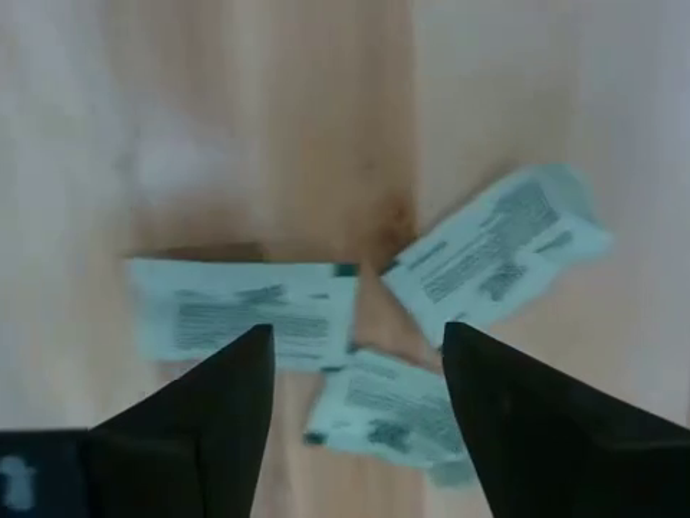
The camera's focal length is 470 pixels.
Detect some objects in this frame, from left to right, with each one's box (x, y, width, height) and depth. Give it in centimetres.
- white paper packet: [128, 259, 230, 112], 12.7 cm
- white paper packet: [305, 350, 165, 119], 13.6 cm
- white paper packet: [382, 164, 230, 184], 12.8 cm

